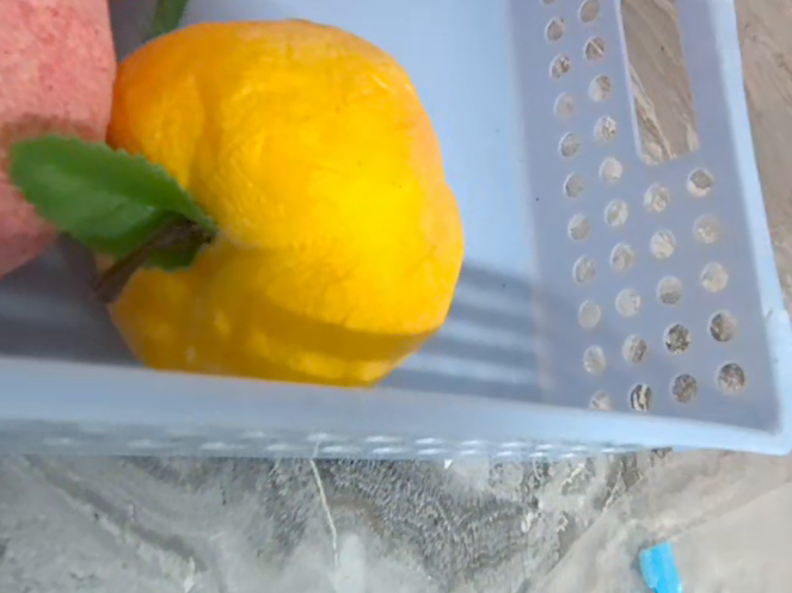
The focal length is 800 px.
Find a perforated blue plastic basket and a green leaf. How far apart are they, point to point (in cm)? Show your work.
Perforated blue plastic basket: pixel (616, 331), depth ≈ 26.0 cm
Green leaf: pixel (99, 191), depth ≈ 12.2 cm
Gap in the image plane ≈ 10.1 cm
Depth gap = 26.0 - 12.2 = 13.8 cm
Straight-line distance = sqrt(gap in the image plane^2 + depth gap^2) = sqrt(10.1^2 + 13.8^2) = 17.1 cm
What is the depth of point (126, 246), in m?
0.138
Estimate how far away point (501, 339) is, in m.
0.264
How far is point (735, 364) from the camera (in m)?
0.233
